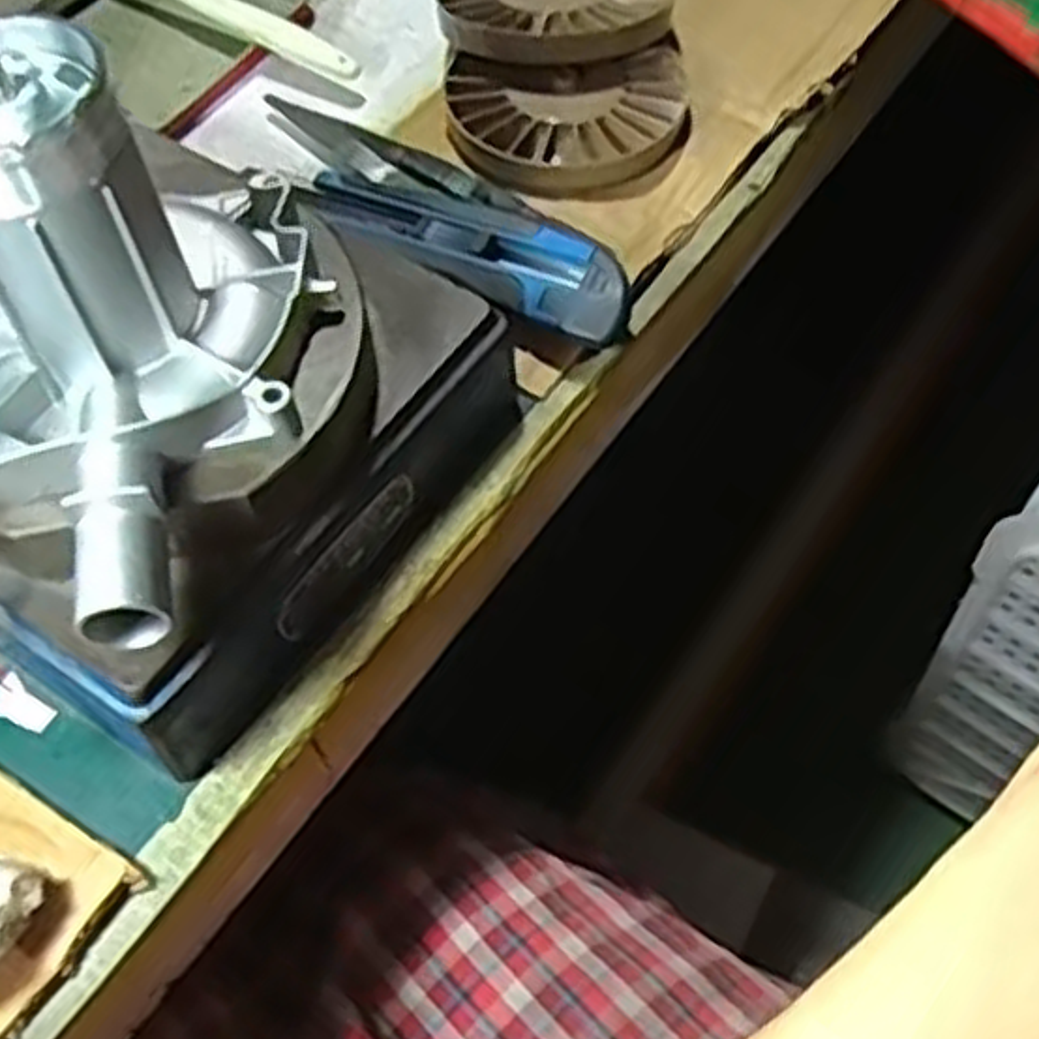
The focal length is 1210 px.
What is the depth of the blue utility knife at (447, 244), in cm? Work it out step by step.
Edges: (318, 175), (628, 314)
Physical size across the view ~ 12.9 cm
Apparent size = sqrt((628 - 318)**2 + (314 - 175)**2) = 340 px
Distance from the camera = focal length * physical size / apparent size = 1210 * 12.9 / 340 = 45.9 cm
